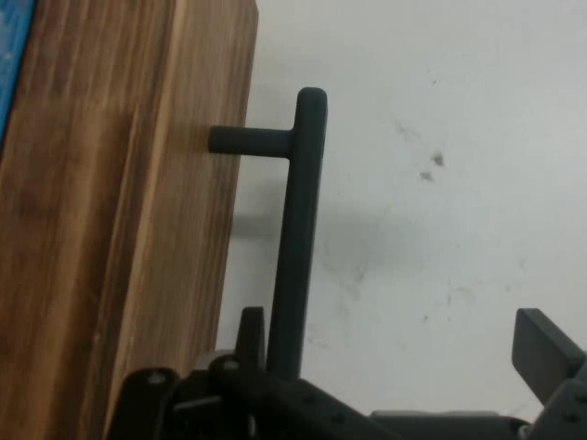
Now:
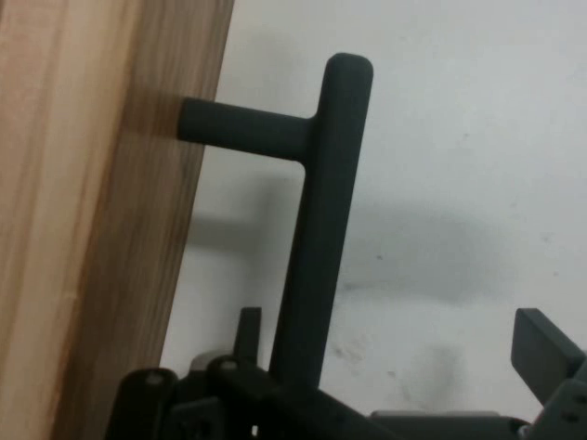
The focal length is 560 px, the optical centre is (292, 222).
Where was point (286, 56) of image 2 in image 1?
out of view
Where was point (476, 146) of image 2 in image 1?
out of view
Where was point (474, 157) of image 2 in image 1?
out of view
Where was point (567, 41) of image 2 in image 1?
out of view
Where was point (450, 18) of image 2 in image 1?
out of view
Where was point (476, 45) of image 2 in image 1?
out of view
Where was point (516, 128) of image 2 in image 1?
out of view
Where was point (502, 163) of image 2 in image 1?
out of view
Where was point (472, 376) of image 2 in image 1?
out of view
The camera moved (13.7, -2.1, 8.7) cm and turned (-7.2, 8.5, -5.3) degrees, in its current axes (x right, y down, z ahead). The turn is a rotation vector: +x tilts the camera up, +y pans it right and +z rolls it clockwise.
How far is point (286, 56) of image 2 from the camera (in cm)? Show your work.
In image 1: out of view, so can't triangulate
Estimated depth ≈ 25.9 cm
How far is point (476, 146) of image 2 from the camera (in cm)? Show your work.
In image 1: out of view, so can't triangulate
Estimated depth ≈ 25.2 cm
